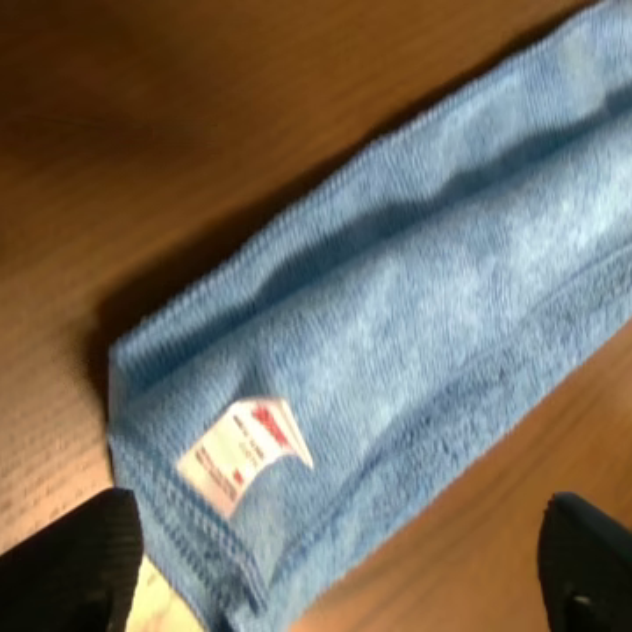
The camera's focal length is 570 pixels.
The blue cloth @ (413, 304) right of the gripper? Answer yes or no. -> yes
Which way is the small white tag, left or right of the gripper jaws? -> Left, I think.
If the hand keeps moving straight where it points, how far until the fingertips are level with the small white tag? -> That'd be 54 millimetres.
